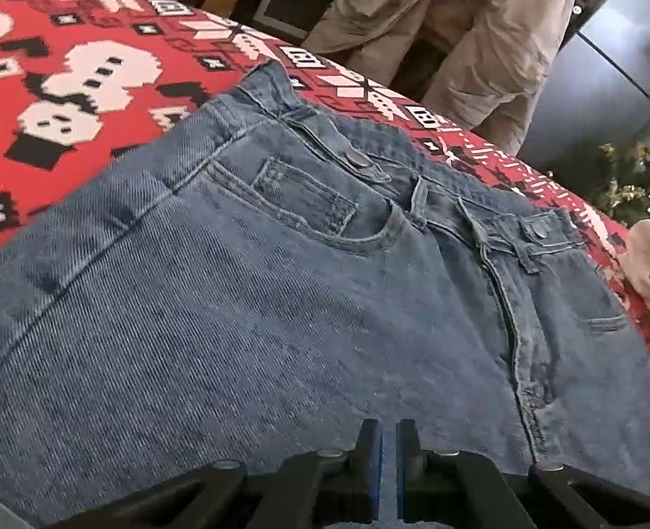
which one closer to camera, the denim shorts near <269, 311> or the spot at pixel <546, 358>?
denim shorts near <269, 311>
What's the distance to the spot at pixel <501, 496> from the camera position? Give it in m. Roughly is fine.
0.07
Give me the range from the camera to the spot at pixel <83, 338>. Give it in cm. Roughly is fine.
15
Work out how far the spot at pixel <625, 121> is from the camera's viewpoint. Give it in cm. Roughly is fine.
146
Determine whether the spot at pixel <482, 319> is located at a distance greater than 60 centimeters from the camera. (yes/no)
no
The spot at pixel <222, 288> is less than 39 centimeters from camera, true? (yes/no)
yes
